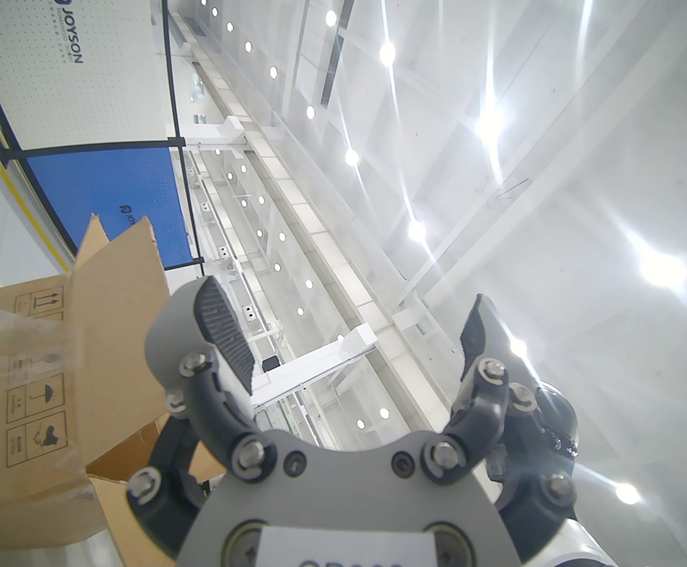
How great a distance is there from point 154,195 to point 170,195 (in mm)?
115

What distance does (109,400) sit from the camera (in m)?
0.196

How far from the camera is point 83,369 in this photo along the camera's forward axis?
0.685ft

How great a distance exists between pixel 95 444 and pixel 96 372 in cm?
5.7

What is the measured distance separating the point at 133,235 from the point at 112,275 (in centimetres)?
4.8

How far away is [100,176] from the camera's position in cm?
182.2

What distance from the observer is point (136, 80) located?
154.1 cm

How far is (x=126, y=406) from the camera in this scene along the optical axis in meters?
0.193

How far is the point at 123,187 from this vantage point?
6.371 ft

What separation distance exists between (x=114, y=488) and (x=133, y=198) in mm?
2571

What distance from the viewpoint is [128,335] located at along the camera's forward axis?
8.48 inches

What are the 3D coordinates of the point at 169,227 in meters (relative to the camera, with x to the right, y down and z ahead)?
(-1.709, -0.523, 2.368)

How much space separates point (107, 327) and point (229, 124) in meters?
6.986

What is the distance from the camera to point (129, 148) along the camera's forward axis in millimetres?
1780

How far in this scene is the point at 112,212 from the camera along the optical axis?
2.043 metres

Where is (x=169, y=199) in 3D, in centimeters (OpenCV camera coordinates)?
(-157.6, -72.9, 217.0)

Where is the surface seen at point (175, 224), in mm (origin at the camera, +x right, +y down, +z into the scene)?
(-1653, -552, 2364)

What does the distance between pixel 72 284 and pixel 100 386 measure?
127 millimetres
